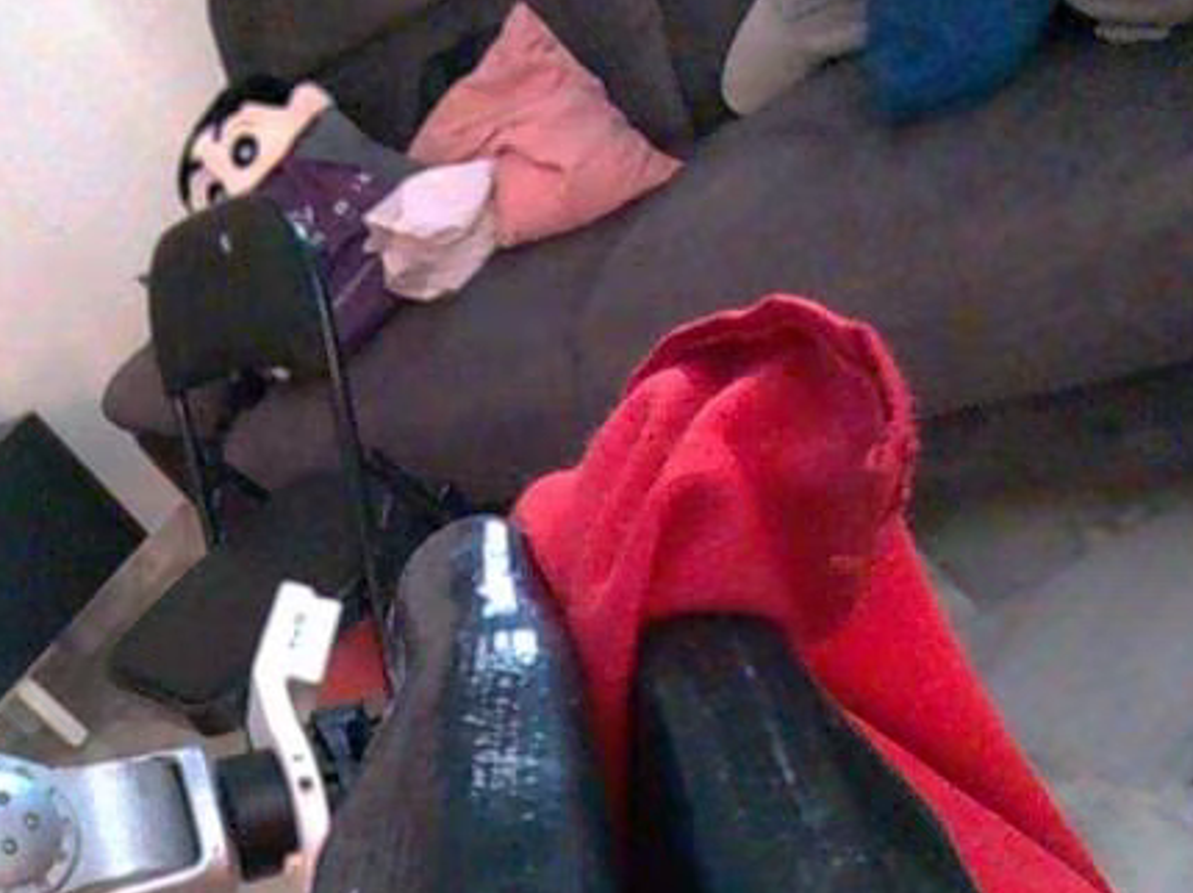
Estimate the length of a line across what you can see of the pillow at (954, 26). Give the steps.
Real span ≈ 13.8 cm
Endpoints: (869, 26), (1044, 26)
Span in pixels = 1044 - 869 = 175 px
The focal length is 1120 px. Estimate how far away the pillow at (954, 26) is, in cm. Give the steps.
Distance = focal length * real span / span in pixels = 1120 * 13.8 / 175 = 88.3 cm
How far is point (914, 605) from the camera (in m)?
0.09
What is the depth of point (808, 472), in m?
0.07
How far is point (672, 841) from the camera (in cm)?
6.2
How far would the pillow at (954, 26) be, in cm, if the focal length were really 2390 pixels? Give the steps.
Distance = focal length * real span / span in pixels = 2390 * 13.8 / 175 = 188.5 cm
